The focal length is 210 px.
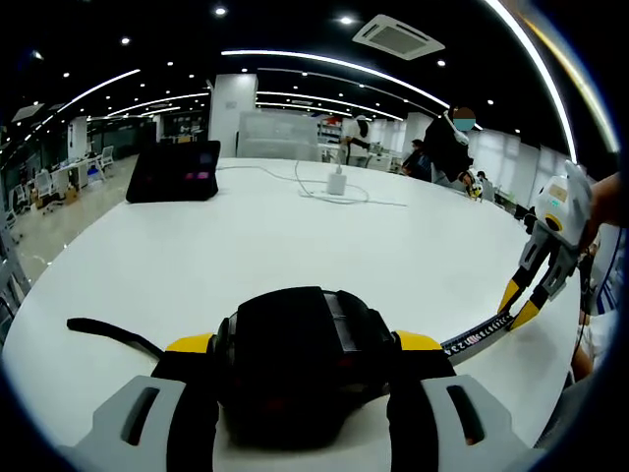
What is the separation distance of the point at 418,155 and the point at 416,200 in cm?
101.4

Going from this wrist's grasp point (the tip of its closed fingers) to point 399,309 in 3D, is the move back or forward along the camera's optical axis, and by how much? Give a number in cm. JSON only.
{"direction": "forward", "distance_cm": 7.9}

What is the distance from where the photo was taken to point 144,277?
177 millimetres

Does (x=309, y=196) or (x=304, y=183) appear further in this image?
(x=304, y=183)

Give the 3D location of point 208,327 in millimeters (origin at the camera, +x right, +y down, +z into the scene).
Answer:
(-83, 74, 148)

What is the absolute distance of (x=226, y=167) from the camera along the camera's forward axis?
2.342ft

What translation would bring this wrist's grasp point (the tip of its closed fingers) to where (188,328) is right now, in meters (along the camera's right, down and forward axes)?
(-0.104, 0.016, 0.025)

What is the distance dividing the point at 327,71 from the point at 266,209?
4.765 meters

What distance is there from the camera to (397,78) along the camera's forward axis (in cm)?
295.3

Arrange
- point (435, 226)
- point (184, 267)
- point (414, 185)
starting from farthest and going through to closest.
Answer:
point (414, 185) > point (435, 226) > point (184, 267)

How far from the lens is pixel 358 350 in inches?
2.47

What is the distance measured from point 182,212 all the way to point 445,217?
2.206ft

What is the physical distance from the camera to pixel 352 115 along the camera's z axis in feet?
16.054

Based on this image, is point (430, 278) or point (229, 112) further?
point (229, 112)

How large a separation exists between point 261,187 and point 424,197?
60.8 cm

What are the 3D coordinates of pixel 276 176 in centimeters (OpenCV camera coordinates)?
(-10.3, -19.9, 63.3)

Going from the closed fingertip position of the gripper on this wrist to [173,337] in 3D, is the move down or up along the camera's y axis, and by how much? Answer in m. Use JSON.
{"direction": "down", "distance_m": 0.021}

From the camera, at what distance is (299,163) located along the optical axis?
3.019ft

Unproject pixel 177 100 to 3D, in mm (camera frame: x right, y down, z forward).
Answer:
(-3401, -3581, 3669)

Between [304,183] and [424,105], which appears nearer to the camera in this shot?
[304,183]

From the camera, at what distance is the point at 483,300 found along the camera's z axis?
207 mm

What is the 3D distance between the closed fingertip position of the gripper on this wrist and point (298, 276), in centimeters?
11.3

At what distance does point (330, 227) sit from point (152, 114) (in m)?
6.243

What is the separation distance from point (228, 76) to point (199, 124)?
1.469m

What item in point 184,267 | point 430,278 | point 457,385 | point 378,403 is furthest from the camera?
point 430,278

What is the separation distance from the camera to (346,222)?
1.231 feet

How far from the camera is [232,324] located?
7.6 cm
